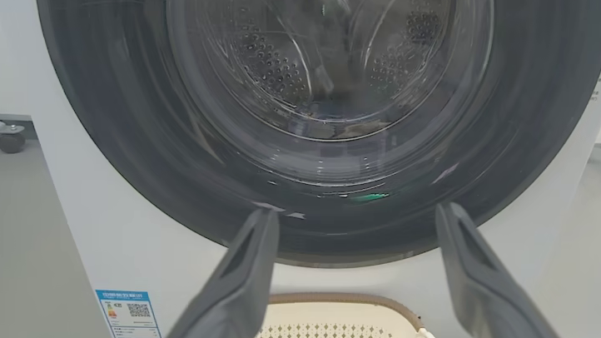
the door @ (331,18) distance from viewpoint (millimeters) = 394
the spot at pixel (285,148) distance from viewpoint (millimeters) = 449
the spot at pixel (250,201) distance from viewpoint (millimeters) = 434
